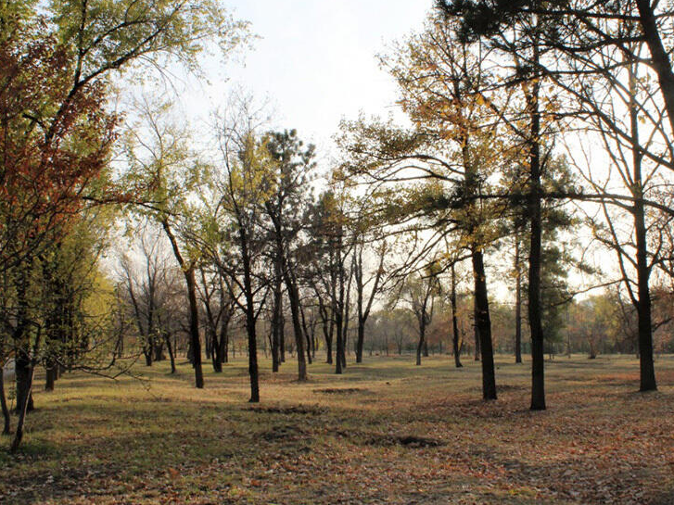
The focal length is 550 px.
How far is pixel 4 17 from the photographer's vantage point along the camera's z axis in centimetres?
973

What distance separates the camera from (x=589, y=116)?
832 centimetres

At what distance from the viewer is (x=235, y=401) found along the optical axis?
60.1 feet

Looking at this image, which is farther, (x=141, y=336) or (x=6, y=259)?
(x=141, y=336)

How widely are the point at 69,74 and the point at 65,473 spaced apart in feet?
20.5

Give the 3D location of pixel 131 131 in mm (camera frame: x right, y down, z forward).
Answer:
(-5836, -3471, 15816)

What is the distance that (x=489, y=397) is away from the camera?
17484 mm

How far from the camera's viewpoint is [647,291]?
1843 centimetres

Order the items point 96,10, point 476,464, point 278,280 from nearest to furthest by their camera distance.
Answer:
point 476,464
point 96,10
point 278,280

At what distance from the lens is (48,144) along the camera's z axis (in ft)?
21.1

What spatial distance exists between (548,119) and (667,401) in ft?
39.4

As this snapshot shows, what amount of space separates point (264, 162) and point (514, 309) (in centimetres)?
4780

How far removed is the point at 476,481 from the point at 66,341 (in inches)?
267

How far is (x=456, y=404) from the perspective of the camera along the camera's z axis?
56.7 feet

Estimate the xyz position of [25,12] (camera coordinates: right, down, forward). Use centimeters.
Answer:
(-593, -459, 1065)

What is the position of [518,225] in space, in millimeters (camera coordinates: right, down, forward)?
(3108, -461, 9126)

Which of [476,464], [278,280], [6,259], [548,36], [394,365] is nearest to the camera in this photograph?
[6,259]

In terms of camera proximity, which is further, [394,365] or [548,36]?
[394,365]

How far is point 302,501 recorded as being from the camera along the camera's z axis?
742cm

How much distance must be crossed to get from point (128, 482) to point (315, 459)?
10.2ft

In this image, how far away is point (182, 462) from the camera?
9907 mm

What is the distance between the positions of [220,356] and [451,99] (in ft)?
101

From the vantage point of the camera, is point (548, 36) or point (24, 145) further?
point (548, 36)
